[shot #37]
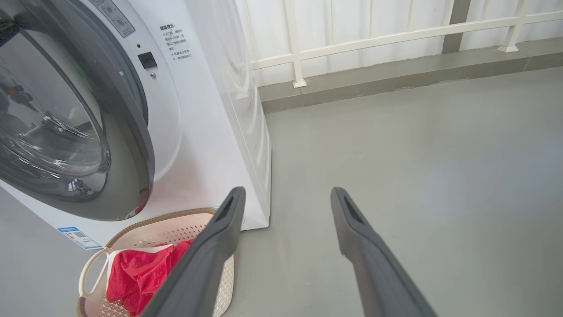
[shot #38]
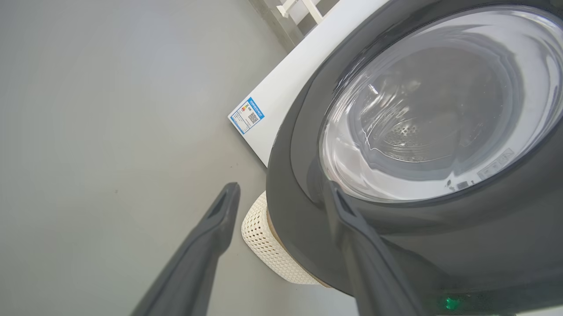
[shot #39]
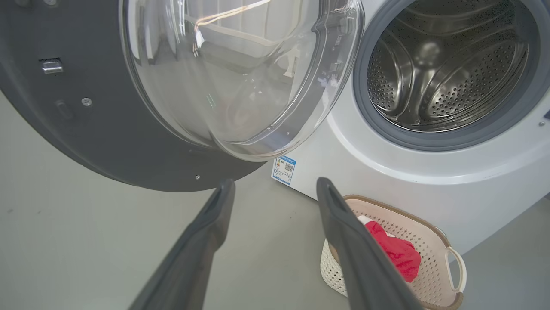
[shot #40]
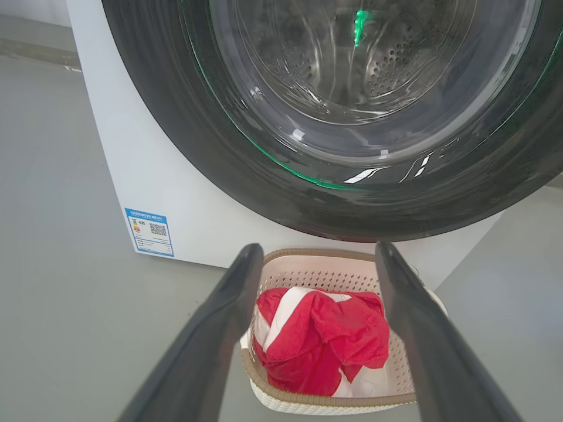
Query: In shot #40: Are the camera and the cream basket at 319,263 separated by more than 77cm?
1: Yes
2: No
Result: 2
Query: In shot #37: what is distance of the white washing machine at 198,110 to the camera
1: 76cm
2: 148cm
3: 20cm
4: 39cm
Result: 4
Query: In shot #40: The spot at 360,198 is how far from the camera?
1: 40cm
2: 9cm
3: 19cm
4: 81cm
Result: 1
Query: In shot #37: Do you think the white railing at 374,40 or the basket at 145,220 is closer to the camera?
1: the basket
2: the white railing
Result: 1
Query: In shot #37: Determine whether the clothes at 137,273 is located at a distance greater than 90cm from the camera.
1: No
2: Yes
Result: 1
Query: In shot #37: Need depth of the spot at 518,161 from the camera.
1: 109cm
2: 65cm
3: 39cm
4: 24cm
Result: 2
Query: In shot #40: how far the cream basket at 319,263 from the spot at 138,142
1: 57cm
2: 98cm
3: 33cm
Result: 3
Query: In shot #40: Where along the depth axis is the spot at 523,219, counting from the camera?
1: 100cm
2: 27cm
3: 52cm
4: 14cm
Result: 1
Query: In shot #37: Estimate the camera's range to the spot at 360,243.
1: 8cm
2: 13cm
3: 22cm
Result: 1
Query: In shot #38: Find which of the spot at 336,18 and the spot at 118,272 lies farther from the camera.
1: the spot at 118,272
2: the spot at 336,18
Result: 2
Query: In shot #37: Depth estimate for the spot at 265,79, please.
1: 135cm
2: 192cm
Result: 1
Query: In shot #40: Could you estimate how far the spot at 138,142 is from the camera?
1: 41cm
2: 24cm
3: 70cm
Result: 1
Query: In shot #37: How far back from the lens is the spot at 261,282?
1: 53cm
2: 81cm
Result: 1
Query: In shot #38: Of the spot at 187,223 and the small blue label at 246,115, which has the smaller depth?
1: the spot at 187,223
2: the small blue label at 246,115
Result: 1
